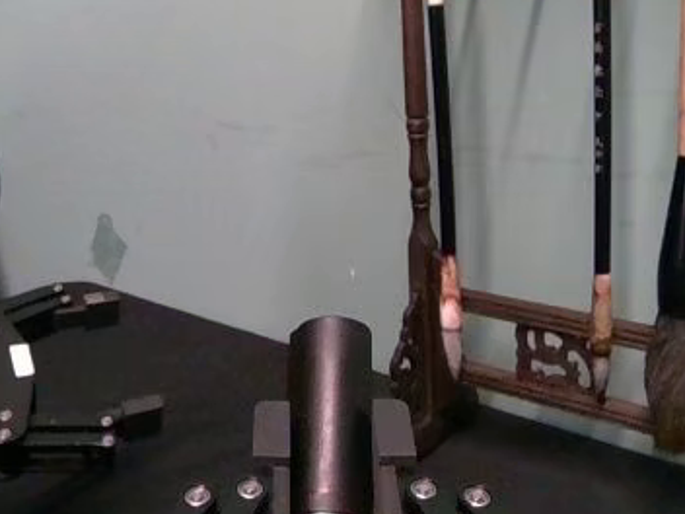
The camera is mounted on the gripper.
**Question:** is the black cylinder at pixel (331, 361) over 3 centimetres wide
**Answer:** nope

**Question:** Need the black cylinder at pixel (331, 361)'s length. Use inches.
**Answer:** around 1.6 inches

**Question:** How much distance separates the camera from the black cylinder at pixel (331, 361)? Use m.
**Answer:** around 0.162 metres

